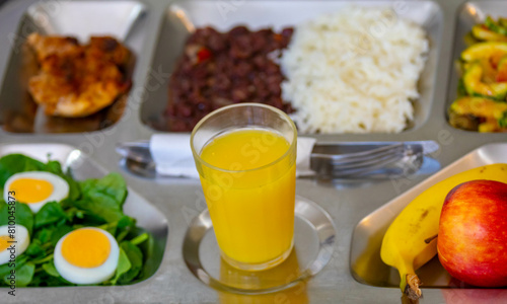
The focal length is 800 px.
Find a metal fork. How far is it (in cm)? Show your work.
Location: (323, 159)
Edges: (126, 159), (436, 147)
Size in pixels = √((436 − 126)² + (159 − 147)²) = 310 px
Physical size ≈ 21.6 cm
Depth = focal length × physical size ÷ size in pixels = 800 × 21.6 ÷ 310 = 55.7 cm
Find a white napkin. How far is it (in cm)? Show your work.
Location: (185, 164)
Edges: (152, 154), (308, 156)
Size in pixels = √((308 − 152)² + (156 − 154)²) = 156 px
Physical size ≈ 10.9 cm
Depth = focal length × physical size ÷ size in pixels = 800 × 10.9 ÷ 156 = 55.9 cm
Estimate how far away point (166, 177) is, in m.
0.567
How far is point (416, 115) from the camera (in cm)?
60.3
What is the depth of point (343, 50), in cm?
64.8
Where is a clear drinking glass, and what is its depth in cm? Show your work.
Location: (247, 182)
Edges: (239, 103), (260, 270)
Size in pixels = √((260 − 239)² + (270 − 103)²) = 168 px
Physical size ≈ 9.6 cm
Depth = focal length × physical size ÷ size in pixels = 800 × 9.6 ÷ 168 = 45.7 cm
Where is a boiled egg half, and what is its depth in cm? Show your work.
Location: (35, 188)
Edges: (4, 188), (68, 188)
Size in pixels = 68 − 4 = 64 px
Physical size ≈ 4.2 cm
Depth = focal length × physical size ÷ size in pixels = 800 × 4.2 ÷ 64 = 52.5 cm
